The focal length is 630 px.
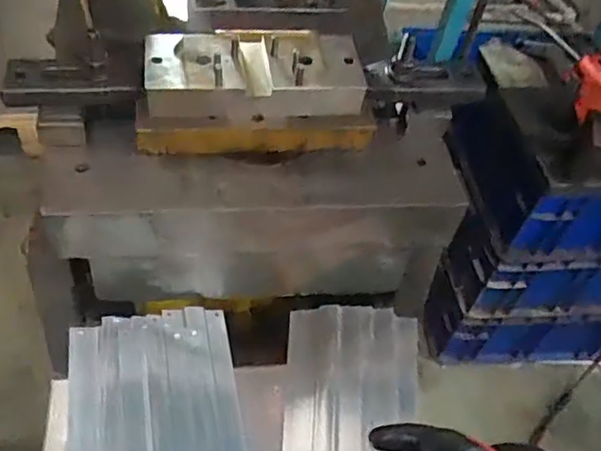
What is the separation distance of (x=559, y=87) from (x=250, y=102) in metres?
0.55

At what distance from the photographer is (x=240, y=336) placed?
112.9 centimetres

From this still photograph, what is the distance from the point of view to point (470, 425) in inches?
43.33

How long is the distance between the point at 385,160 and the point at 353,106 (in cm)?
7.3

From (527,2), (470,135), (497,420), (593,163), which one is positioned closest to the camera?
(593,163)

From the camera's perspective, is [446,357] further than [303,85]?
Yes

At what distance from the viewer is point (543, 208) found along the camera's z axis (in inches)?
34.85

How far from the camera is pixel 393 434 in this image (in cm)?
43.9

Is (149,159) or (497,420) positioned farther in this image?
(497,420)

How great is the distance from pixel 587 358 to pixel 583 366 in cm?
2.7

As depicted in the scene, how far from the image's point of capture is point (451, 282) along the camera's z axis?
3.673 feet

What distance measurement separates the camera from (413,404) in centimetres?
58.2

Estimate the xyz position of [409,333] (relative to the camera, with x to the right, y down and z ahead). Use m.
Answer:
(0.104, 0.103, 0.611)

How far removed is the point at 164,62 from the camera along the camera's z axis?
1.723 feet

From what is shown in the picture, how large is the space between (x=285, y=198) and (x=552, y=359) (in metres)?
0.89

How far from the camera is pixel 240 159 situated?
54.5 cm

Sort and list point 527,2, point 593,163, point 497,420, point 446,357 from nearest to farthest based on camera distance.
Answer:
point 593,163
point 497,420
point 446,357
point 527,2

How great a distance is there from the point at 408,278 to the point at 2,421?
785mm

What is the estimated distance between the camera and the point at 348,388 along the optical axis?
57.3 cm

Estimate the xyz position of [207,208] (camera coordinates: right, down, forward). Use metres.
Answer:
(-0.076, -0.014, 0.512)

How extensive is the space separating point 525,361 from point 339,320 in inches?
30.70

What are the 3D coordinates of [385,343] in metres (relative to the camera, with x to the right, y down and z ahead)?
(0.079, 0.111, 0.600)

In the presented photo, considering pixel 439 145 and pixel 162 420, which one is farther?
pixel 439 145
